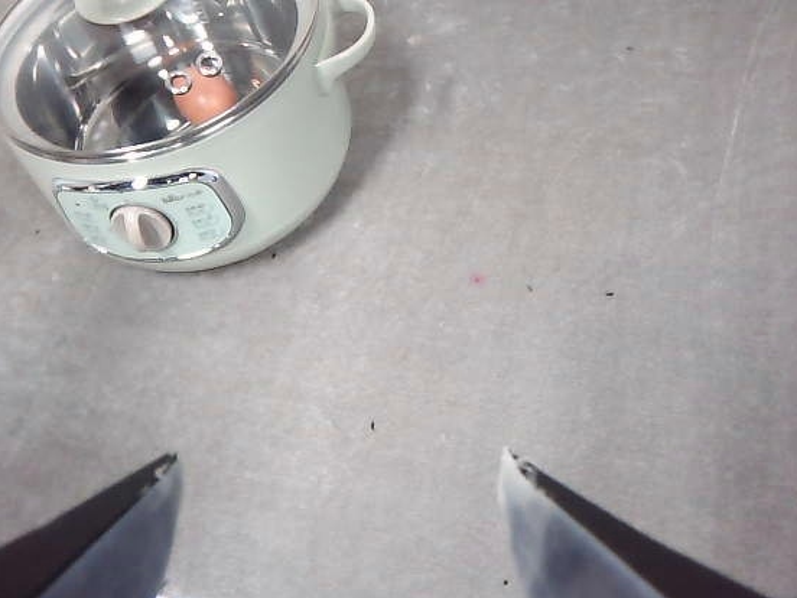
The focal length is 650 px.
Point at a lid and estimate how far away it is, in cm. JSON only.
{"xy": [88, 80], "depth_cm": 48.3}
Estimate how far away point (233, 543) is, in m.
0.41
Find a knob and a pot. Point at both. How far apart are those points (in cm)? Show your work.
Knob: at (143, 227), depth ≈ 41.4 cm
Pot: at (214, 130), depth ≈ 38.3 cm
Difference in the image plane ≈ 7.3 cm
Depth difference = 41.4 − 38.3 = 3.1 cm
Distance = √(difference in the image plane² + depth difference²) = √(7.3² + 3.1²) = 7.9 cm
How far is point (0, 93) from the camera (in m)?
0.42
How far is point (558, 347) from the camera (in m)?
0.43
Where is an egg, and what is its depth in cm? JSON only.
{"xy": [211, 97], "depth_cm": 50.5}
